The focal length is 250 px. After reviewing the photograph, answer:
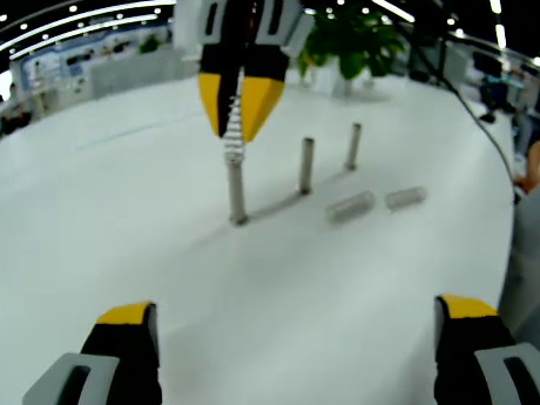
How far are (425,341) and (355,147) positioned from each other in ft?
0.750

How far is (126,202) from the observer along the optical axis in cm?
23.8

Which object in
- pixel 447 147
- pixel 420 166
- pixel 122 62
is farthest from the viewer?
pixel 122 62

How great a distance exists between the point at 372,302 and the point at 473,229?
16.0cm

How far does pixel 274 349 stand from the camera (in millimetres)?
127

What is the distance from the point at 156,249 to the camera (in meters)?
0.188

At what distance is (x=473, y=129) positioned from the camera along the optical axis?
532 mm

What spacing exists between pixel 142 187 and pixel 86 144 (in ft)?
0.833

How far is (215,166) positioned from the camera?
0.303m

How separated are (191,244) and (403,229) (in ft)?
0.613

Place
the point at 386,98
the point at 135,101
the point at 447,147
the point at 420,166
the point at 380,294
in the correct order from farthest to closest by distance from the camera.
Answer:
the point at 386,98, the point at 135,101, the point at 447,147, the point at 420,166, the point at 380,294

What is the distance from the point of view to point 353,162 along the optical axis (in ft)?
0.974

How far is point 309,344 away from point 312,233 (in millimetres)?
100

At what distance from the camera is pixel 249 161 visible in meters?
0.314

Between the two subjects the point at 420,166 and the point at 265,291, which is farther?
the point at 420,166

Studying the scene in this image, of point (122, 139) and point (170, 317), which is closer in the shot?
point (170, 317)

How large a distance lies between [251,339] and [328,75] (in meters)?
0.713

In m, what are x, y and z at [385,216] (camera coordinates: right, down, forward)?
(0.111, 0.015, 0.224)

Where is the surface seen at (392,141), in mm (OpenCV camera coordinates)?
(214, -106, 391)

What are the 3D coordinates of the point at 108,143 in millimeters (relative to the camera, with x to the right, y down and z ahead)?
(-295, -100, 375)

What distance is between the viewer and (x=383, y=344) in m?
0.123

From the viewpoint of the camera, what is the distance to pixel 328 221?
0.220 m
